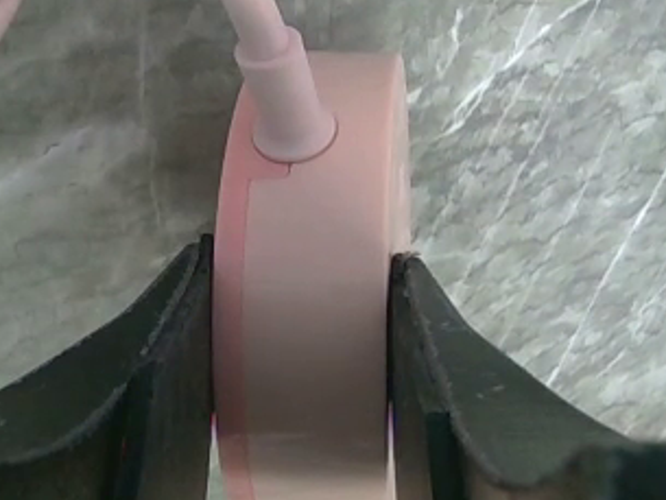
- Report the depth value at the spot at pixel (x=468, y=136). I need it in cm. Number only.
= 25.2
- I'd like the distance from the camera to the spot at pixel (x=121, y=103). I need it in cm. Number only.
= 18.9
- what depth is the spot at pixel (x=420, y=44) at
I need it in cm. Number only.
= 22.6
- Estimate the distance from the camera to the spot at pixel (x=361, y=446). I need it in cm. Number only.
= 13.9
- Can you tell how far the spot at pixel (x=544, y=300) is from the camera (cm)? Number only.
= 31.0
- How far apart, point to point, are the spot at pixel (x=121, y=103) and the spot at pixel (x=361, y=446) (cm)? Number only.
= 9.6
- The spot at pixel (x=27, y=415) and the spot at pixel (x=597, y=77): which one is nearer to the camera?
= spot at pixel (x=27, y=415)
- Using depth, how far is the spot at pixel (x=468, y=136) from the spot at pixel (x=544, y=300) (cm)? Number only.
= 8.6
